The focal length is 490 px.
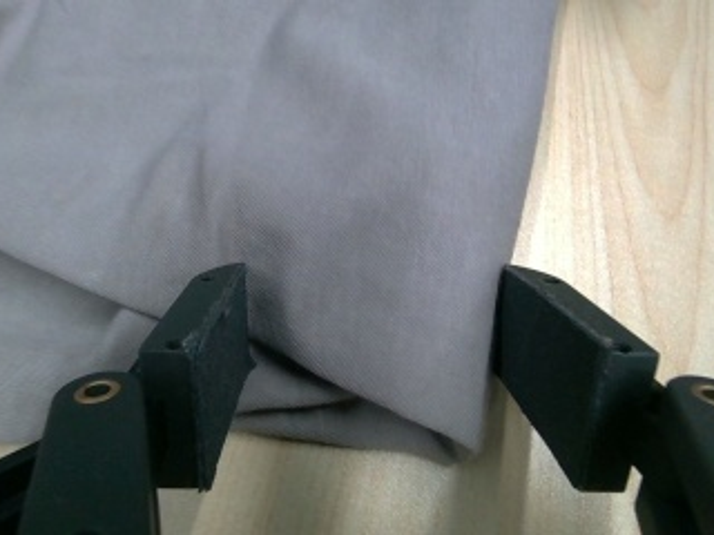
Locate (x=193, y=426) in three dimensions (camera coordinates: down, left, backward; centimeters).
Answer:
(2.2, 2.3, -6.6)

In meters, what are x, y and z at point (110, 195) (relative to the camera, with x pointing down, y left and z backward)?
(-0.017, 0.058, -0.111)

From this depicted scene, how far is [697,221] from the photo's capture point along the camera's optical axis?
128 millimetres

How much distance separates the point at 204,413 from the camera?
68 millimetres

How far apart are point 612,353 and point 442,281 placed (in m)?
0.03

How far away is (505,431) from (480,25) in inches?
4.13

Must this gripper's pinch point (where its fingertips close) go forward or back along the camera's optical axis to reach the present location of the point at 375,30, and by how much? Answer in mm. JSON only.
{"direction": "forward", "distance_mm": 23}

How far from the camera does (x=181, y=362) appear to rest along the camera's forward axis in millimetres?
64

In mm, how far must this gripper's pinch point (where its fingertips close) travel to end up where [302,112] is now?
50

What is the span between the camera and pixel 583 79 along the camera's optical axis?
0.15 meters

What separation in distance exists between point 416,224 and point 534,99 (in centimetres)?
5.1

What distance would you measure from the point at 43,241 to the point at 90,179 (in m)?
0.02

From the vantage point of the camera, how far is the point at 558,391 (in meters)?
0.08

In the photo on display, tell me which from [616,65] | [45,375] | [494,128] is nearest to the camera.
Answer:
[45,375]

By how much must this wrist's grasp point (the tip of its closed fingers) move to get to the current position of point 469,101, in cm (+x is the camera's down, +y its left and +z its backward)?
(-4.7, -2.4, -0.4)

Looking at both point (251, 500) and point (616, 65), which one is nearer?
point (251, 500)

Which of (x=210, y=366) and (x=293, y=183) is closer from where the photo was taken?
(x=210, y=366)

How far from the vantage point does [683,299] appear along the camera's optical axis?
119 mm

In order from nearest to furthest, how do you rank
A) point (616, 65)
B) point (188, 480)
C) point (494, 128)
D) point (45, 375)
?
point (188, 480)
point (45, 375)
point (494, 128)
point (616, 65)

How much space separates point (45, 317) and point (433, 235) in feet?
0.27

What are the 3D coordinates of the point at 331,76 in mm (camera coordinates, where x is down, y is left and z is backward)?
(-49, 7, -124)

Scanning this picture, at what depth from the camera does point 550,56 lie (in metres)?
0.14

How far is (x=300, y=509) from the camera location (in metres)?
0.10

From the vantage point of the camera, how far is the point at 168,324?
0.234 ft

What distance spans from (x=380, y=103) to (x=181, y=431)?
86mm

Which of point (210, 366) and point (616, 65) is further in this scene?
point (616, 65)

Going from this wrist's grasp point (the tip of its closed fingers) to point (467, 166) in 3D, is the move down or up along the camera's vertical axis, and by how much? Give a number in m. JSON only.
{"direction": "up", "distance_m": 0.029}
